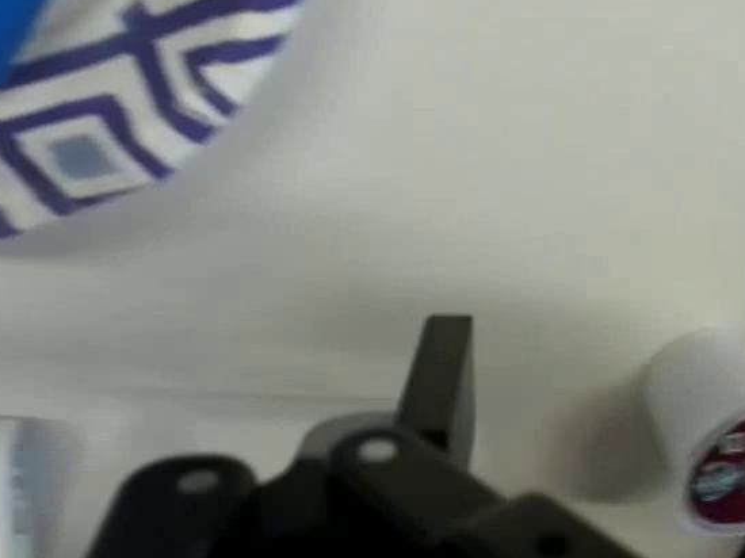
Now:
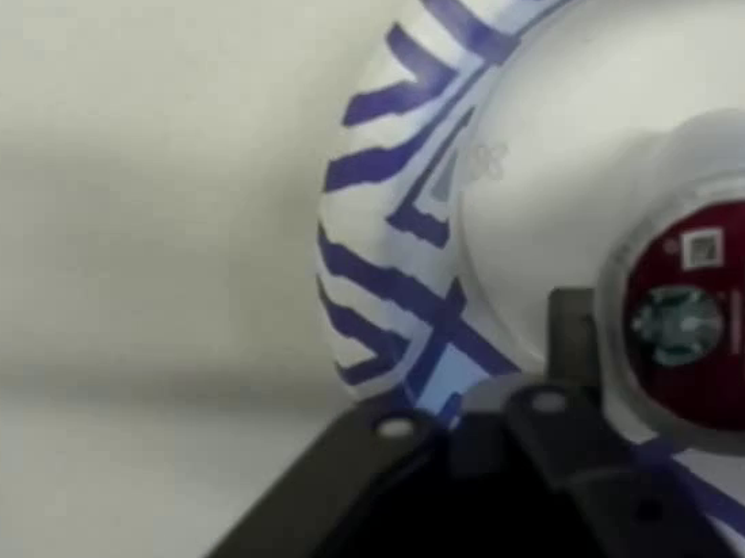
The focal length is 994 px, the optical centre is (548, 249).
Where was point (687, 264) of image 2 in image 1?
moved
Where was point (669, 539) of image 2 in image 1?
on the gripper
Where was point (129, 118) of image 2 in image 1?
out of view
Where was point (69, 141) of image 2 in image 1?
out of view
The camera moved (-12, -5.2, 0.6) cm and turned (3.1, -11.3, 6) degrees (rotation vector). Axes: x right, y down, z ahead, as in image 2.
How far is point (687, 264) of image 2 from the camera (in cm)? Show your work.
Match in image 1: it moved, so can't triangulate
Depth by eye ≈ 14.2 cm
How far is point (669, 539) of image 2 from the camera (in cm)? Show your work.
Match in image 1: it moves with the camera, so can't triangulate
Depth by eye ≈ 9.2 cm
